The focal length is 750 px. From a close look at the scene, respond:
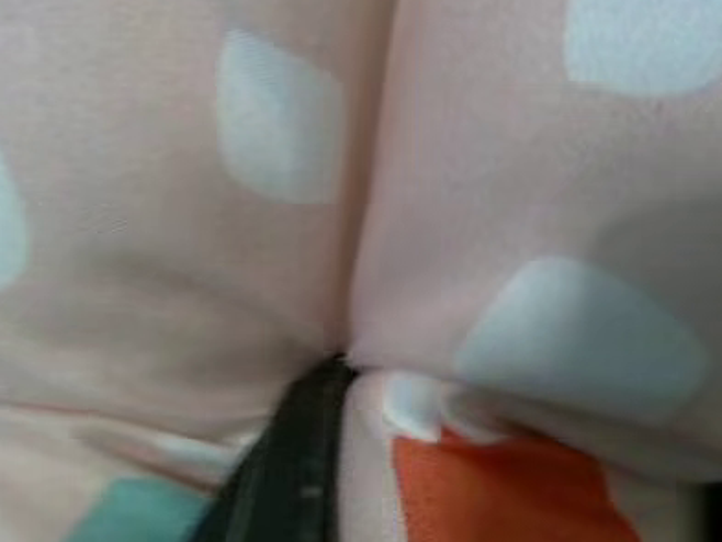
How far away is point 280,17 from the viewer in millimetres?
68

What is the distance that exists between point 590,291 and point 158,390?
54 mm

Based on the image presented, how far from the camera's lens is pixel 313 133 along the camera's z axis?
74mm

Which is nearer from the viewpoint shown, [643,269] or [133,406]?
[643,269]

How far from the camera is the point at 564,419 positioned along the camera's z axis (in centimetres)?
7.1

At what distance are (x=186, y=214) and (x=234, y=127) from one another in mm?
11

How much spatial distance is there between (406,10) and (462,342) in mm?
31

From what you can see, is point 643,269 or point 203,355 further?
point 203,355

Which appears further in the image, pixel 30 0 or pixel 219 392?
pixel 219 392

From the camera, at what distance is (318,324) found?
3.52 inches

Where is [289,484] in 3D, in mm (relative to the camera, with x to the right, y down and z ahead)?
(-7, 22, 79)

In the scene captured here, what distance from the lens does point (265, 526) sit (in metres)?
0.075

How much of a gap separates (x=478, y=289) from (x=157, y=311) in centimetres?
3.8

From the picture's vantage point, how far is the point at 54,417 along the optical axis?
0.093 metres

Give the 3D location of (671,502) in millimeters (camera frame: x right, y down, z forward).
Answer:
(32, 24, 73)

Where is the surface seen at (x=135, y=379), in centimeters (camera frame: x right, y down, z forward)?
(-2.7, 1.3, 9.0)

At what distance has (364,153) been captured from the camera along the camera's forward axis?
2.98 inches

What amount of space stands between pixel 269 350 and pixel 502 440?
0.104 feet

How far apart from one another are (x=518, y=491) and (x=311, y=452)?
2.3cm

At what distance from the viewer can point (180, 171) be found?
75 mm

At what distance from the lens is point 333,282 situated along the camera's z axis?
0.280 feet
